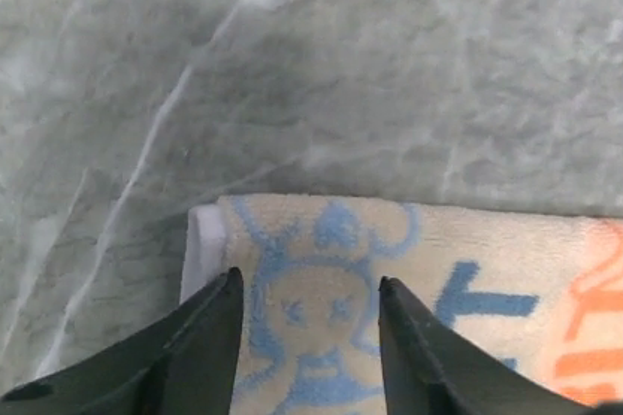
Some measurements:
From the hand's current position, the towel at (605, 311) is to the right.
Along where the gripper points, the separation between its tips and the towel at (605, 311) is 33 mm.
